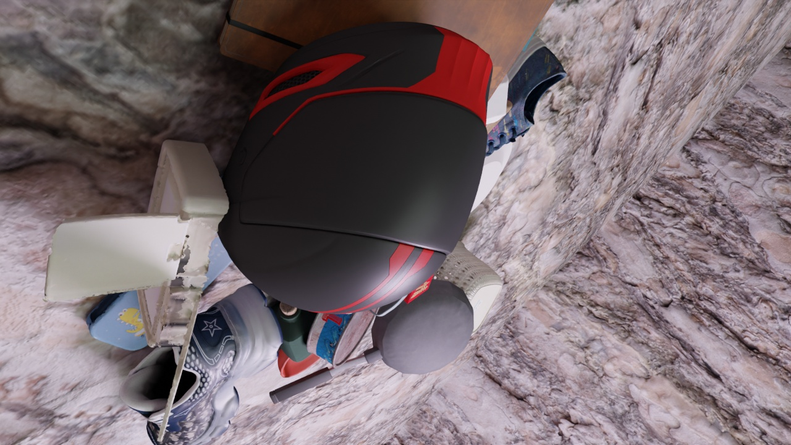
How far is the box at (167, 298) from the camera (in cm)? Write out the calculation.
Edges: (226, 195), (159, 440)
Actual size ≈ 17.9 cm
Size in pixels = √((226 - 159)² + (440 - 195)²) = 254 px
Focal length ≈ 570 px
Distance = focal length · actual size / size in pixels = 570 · 17.9 / 254 = 40.2 cm
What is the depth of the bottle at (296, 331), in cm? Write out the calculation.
Edges: (293, 307), (293, 360)
Actual size ≈ 7.3 cm
Size in pixels = 360 - 307 = 53 px
Distance = focal length · actual size / size in pixels = 570 · 7.3 / 53 = 78.5 cm
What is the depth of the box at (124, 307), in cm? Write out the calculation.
Edges: (90, 334), (231, 260)
Actual size ≈ 14.7 cm
Size in pixels = √((231 - 90)² + (334 - 260)²) = 159 px
Distance = focal length · actual size / size in pixels = 570 · 14.7 / 159 = 52.7 cm
